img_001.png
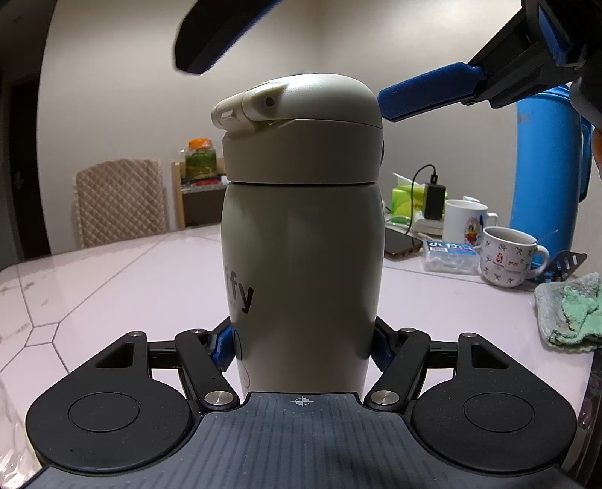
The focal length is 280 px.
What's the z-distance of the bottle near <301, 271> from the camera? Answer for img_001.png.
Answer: 84 millimetres
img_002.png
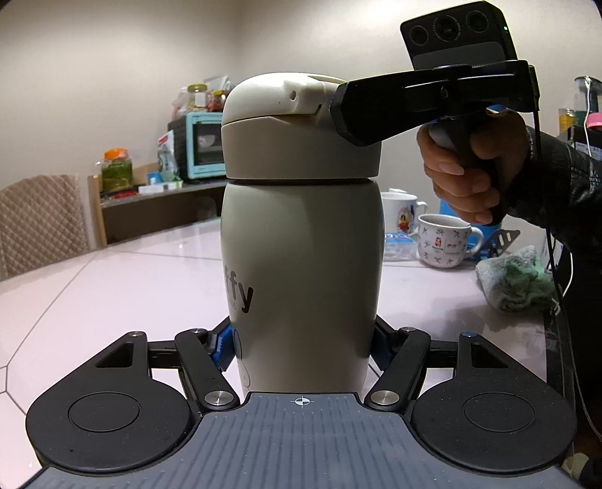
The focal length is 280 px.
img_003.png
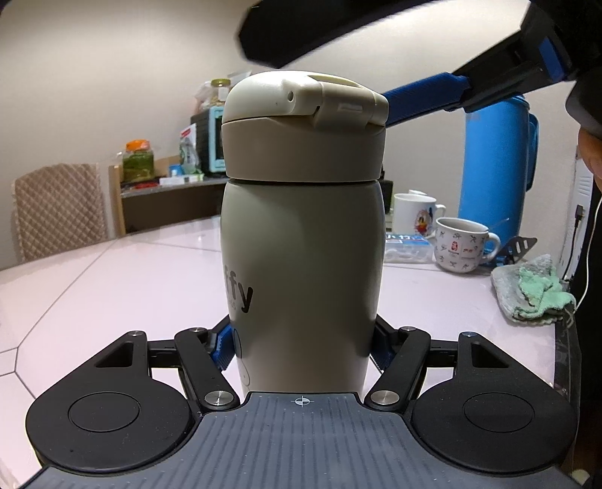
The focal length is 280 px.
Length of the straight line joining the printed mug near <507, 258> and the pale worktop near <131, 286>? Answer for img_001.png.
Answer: 507 millimetres
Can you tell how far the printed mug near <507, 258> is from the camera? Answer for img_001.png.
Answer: 292 millimetres
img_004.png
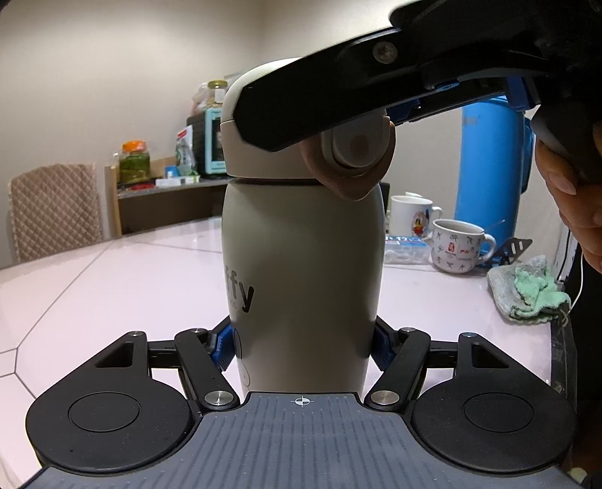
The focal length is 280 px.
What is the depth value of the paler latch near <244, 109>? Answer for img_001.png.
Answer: 73 millimetres
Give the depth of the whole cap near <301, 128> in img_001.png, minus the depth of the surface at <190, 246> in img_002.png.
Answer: -430 millimetres
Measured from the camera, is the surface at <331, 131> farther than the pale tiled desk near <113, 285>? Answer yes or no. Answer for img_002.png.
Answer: no
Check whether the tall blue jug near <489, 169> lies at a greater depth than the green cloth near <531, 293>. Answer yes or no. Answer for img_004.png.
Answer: yes
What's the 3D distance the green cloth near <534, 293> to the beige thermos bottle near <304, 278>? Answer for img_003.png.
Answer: 330 millimetres
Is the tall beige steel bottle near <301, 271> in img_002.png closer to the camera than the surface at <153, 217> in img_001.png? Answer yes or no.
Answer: yes
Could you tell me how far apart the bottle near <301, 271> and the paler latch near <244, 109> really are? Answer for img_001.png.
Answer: 51 millimetres
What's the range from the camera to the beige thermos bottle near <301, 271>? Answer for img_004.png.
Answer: 86 millimetres
